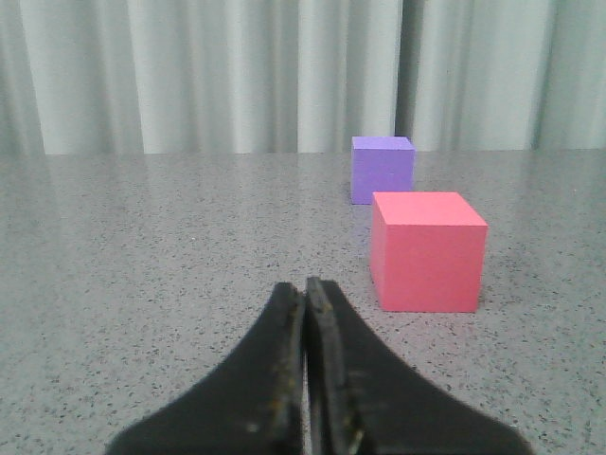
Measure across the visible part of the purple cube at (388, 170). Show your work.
Actual size ≈ 6.1 cm
Opposite edges: (351, 170), (412, 170)
Apparent size = 412 − 351 = 61 px
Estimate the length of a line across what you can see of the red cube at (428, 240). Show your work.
Actual size ≈ 8.1 cm
Opposite edges: (428, 192), (428, 311)
Apparent size = 311 − 192 = 119 px
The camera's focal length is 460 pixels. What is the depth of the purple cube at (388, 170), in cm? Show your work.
Depth = focal length × actual size ÷ apparent size = 460 × 6.1 ÷ 61 = 46.0 cm
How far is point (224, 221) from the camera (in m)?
0.44
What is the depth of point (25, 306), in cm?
30.5
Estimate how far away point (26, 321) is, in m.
0.29
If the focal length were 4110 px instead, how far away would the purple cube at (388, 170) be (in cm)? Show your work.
Depth = focal length × actual size ÷ apparent size = 4110 × 6.1 ÷ 61 = 411.0 cm
